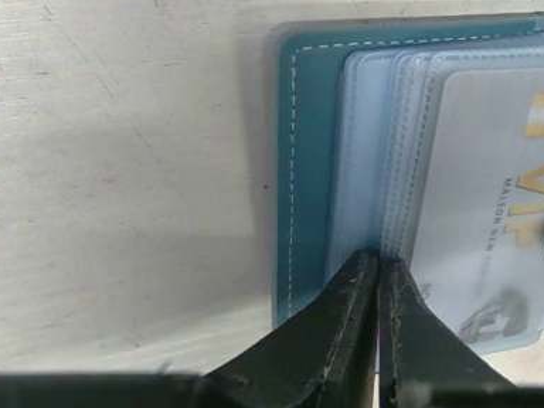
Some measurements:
The distance between the lens and the spot at pixel x=206, y=293 is 15 centimetres.
Straight-line distance, the pale credit card seen at x=510, y=193 to the spot at pixel x=274, y=360: 8 centimetres.
The card holder seen at x=291, y=165 sits 14 centimetres from the camera.
